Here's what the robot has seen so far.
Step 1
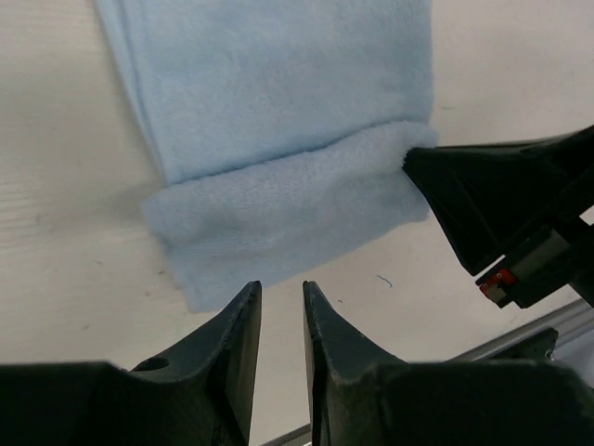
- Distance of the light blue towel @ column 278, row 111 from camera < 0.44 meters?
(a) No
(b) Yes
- (b) Yes
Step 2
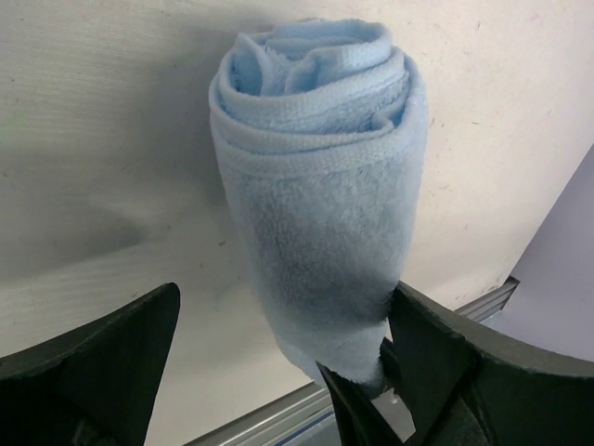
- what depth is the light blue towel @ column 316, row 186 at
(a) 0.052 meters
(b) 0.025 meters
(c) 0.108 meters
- (c) 0.108 meters
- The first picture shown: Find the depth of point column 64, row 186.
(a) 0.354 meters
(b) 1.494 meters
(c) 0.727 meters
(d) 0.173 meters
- (d) 0.173 meters
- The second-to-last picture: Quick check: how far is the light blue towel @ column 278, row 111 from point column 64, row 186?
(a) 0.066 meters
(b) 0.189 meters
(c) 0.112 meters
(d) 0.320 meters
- (c) 0.112 meters
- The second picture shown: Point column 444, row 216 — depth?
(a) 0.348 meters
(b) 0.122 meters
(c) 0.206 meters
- (a) 0.348 meters
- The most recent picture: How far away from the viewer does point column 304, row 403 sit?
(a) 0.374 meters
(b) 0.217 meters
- (a) 0.374 meters
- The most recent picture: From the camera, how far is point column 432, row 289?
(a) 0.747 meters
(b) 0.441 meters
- (b) 0.441 meters
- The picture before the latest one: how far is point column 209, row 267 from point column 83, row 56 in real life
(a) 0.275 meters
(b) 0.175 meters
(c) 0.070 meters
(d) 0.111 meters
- (d) 0.111 meters
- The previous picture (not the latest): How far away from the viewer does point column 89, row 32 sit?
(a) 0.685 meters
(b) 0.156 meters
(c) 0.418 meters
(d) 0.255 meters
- (b) 0.156 meters
